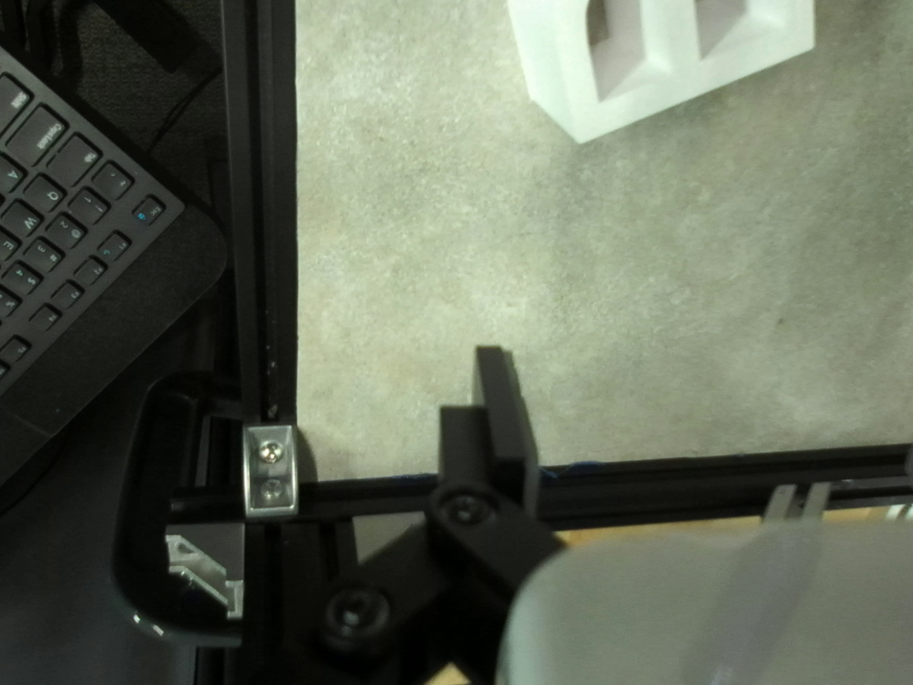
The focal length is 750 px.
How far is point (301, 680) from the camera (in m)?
0.091
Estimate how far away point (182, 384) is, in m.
0.414
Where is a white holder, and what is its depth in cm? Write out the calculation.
Pixel: (661, 90)
Opposite edges: (518, 59), (790, 59)
Span in the image = 790 - 518 = 272 px
Actual span ≈ 7.0 cm
Depth = focal length × actual span / span in the image = 750 × 7.0 / 272 = 19.3 cm
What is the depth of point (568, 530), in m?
0.311
